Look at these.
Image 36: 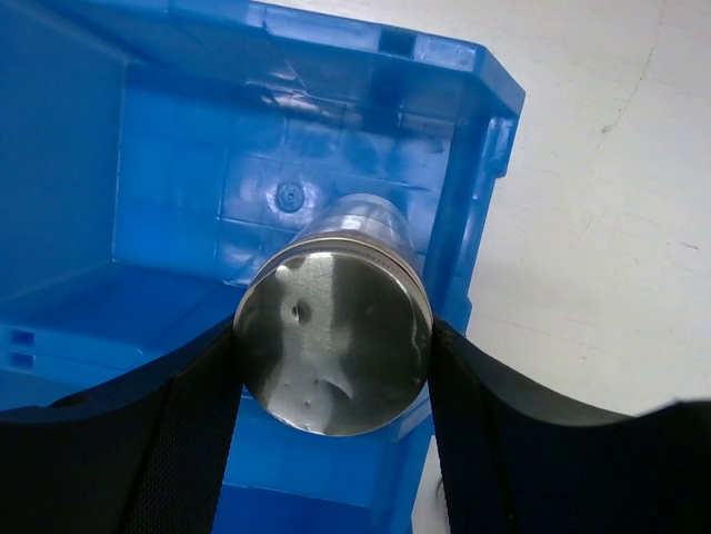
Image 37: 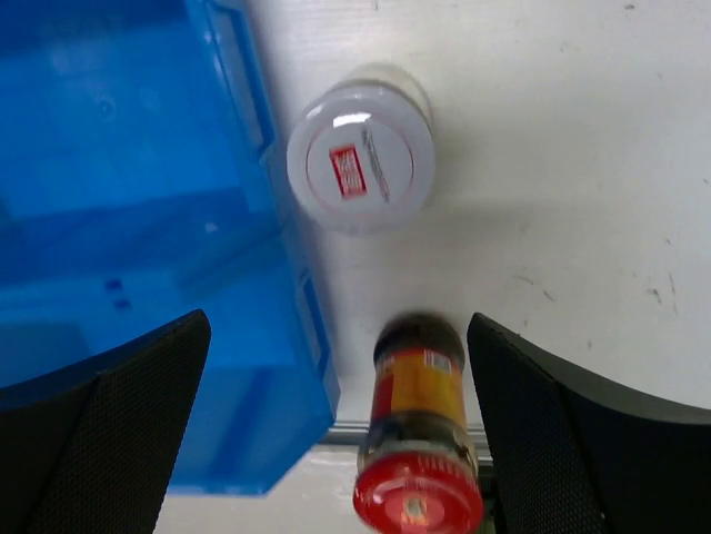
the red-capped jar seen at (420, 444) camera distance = 21.5 centimeters
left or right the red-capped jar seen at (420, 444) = right
